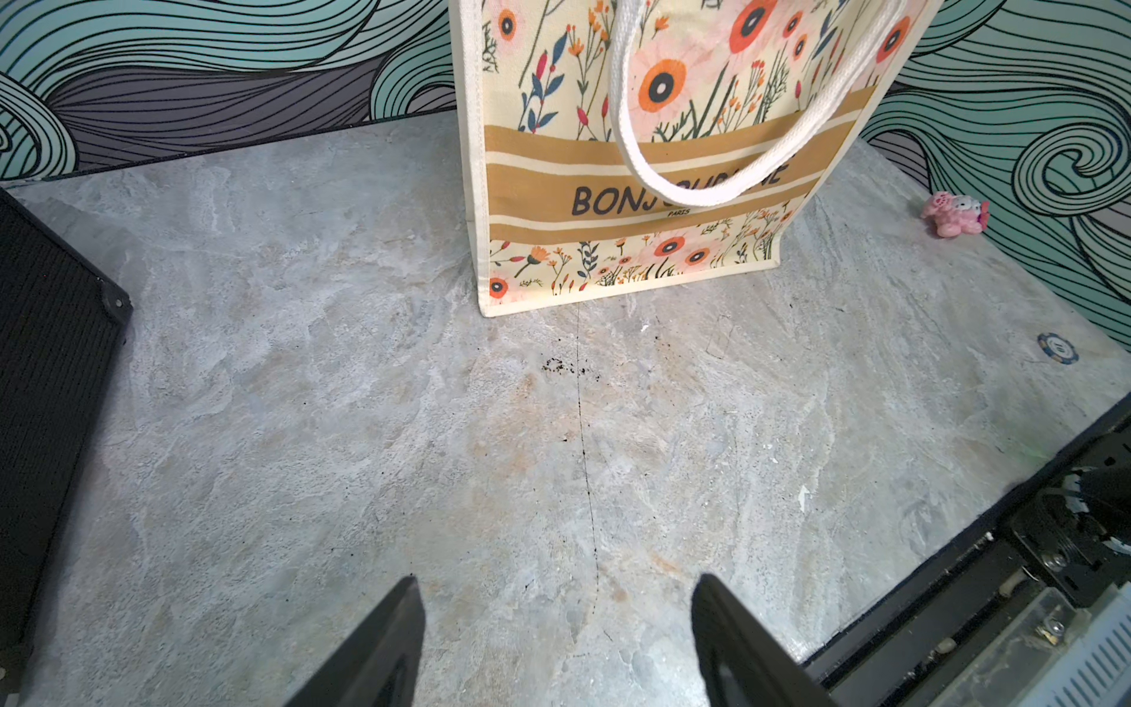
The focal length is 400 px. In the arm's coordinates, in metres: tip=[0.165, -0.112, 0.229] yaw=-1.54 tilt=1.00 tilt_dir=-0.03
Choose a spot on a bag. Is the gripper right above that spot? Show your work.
Bag: at (657, 124)
Going straight down, the gripper lands at: (529, 602)
Offset right in the picture ≈ 0.071 m
Offset up in the picture ≈ 0.253 m
Picture right, in the arm's axes = (cos(yaw), sin(yaw)) = (cos(-1.54), sin(-1.54)) = (0.031, -1.000)
Picture up, in the arm's axes = (-sin(yaw), cos(yaw)) = (1.000, 0.031)
Move = offset right · picture right + offset up · picture up = 0.071 · (0.031, -1.000) + 0.253 · (1.000, 0.031) = (0.255, -0.063) m
Goal = tip + move = (0.165, -0.112) + (0.255, -0.063) = (0.420, -0.175) m
Distance to move = √(0.255² + (-0.063)²) = 0.263 m
Lined up (within 0.02 m)? 0.263 ≥ 0.02, so no
